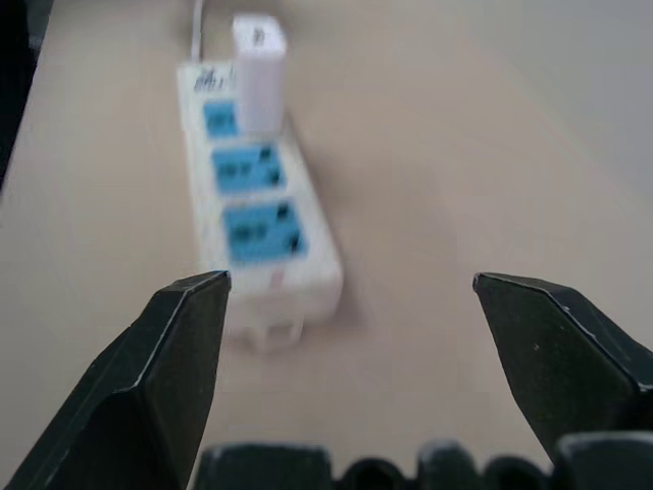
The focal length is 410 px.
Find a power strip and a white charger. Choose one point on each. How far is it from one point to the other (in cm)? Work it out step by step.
Power strip: pixel (259, 209), depth: about 19.2 cm
White charger: pixel (255, 69), depth: about 19.7 cm
Difference across the image: about 6.9 cm
Depth difference = 19.7 - 19.2 = 0.5 cm
Total distance = sqrt(difference across the image^2 + depth difference^2) = sqrt(6.9^2 + 0.5^2) = 6.9 cm
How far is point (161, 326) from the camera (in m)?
0.067
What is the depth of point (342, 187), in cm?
25.5
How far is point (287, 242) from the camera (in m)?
0.182
